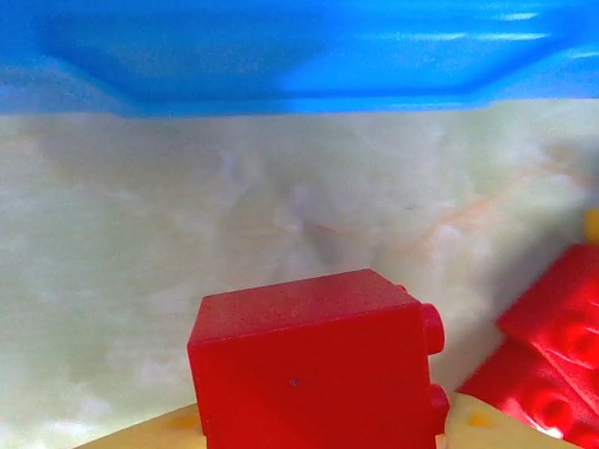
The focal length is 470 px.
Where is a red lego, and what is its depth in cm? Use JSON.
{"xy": [322, 406], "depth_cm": 7.9}
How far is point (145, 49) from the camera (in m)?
0.064
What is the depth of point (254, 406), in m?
0.077
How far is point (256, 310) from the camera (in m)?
0.090
